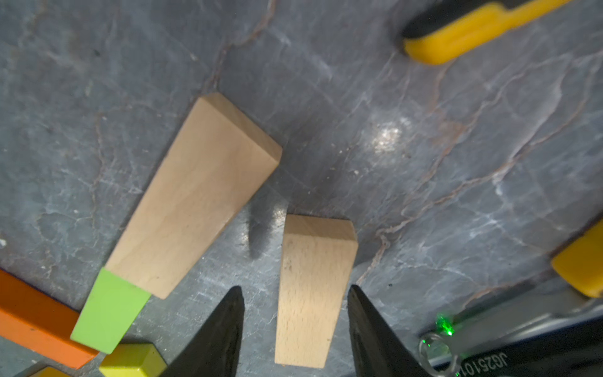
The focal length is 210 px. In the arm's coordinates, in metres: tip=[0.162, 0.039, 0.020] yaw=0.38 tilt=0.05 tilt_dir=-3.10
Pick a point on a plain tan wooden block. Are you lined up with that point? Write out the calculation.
Plain tan wooden block: at (313, 286)
Going straight down, the gripper lands at: (298, 296)
Gap right in the picture ≈ 0.007 m
Gap up in the picture ≈ 0.007 m
Picture right, in the arm's axes = (cos(yaw), sin(yaw)) = (cos(0.38), sin(0.38)) = (0.929, 0.371)
Picture up, in the arm's axes = (-sin(yaw), cos(yaw)) = (-0.371, 0.929)
Move = gap right * picture right + gap up * picture up = 0.007 * (0.929, 0.371) + 0.007 * (-0.371, 0.929) = (0.004, 0.009) m
Goal = tip + move = (0.162, 0.039) + (0.004, 0.009) = (0.166, 0.048) m
Length of the move = sqrt(0.004^2 + 0.009^2) = 0.010 m
Lined up (within 0.02 m)? 0.010 < 0.02, so yes
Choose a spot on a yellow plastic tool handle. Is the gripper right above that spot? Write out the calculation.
Yellow plastic tool handle: at (457, 43)
Going straight down, the gripper lands at: (298, 296)
Gap right in the picture ≈ 0.040 m
Gap up in the picture ≈ 0.094 m
Picture right, in the arm's axes = (cos(yaw), sin(yaw)) = (cos(0.38), sin(0.38)) = (0.929, 0.371)
Picture up, in the arm's axes = (-sin(yaw), cos(yaw)) = (-0.371, 0.929)
Move = gap right * picture right + gap up * picture up = 0.040 * (0.929, 0.371) + 0.094 * (-0.371, 0.929) = (0.002, 0.102) m
Goal = tip + move = (0.162, 0.039) + (0.002, 0.102) = (0.164, 0.141) m
Length of the move = sqrt(0.002^2 + 0.102^2) = 0.102 m
Lined up (within 0.02 m)? 0.102 >= 0.02, so no
